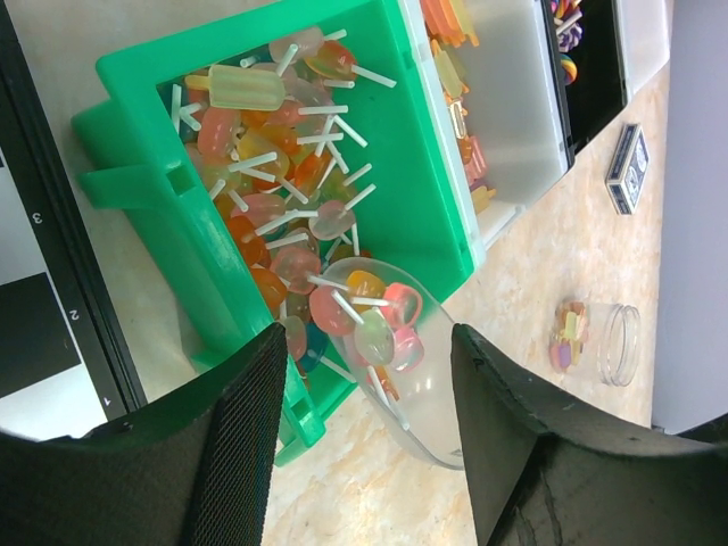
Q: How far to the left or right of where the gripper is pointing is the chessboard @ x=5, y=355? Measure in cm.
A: Left 12.0 cm
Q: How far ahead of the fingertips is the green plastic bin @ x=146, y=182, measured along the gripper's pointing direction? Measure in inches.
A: Roughly 1.2 in
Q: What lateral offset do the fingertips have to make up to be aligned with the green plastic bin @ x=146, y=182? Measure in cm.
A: Left 6.5 cm
